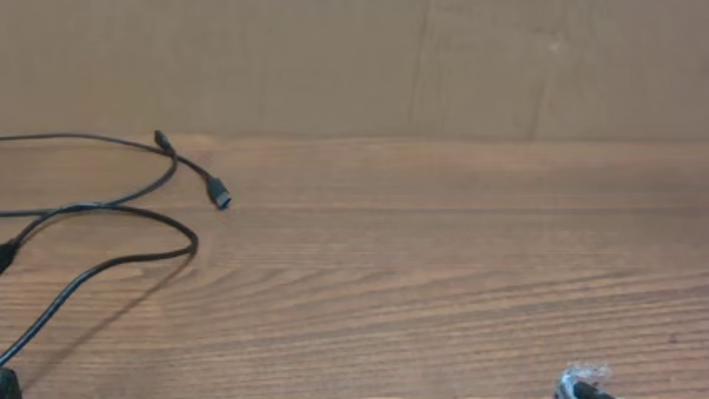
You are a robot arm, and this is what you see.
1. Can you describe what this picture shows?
Some dark cables lie on the left of a brown wood-grain surface with a plain brown backdrop behind it, and a small part of something pale and dark shows at the bottom edge.
2. Distance from the point at (130, 297) to the cardboard wall @ (294, 10), in cm? A rough figure will do.
about 34 centimetres
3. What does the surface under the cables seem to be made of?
It seems to be made of wood, or something with a wood-grain finish.
4. How much distance separates the camera from the point at (197, 361), in cm? A rough figure will do.
about 31 centimetres
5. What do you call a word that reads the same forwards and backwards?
It is called a palindrome.
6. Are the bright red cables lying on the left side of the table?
No, the cables are black.
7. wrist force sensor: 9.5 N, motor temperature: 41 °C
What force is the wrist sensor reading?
The wrist sensor is reading 9.5 N.
